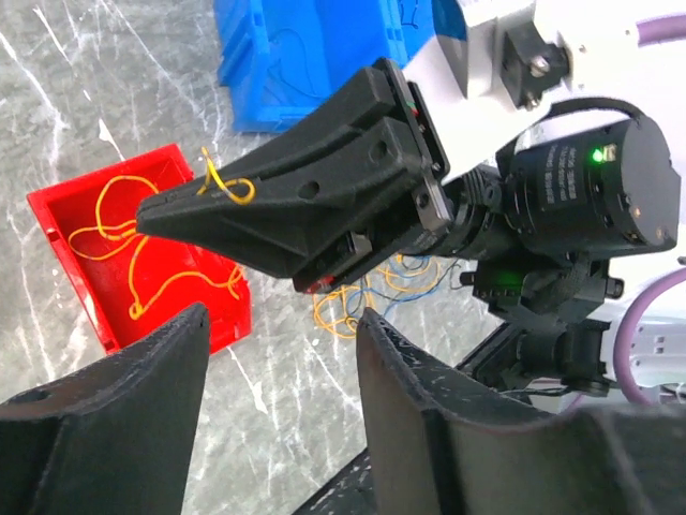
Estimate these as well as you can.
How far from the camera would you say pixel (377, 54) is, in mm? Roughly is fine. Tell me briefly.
In camera coordinates, pixel (377, 54) has a depth of 471 millimetres.
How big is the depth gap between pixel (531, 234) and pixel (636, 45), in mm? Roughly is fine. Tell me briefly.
Relative to pixel (636, 45), pixel (531, 234) is further back by 88 millimetres.
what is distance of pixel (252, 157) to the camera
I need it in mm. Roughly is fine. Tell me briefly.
The camera sees pixel (252, 157) at a depth of 201 millimetres.
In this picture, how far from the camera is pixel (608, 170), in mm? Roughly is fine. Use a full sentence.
The estimated depth of pixel (608, 170) from the camera is 201 millimetres.
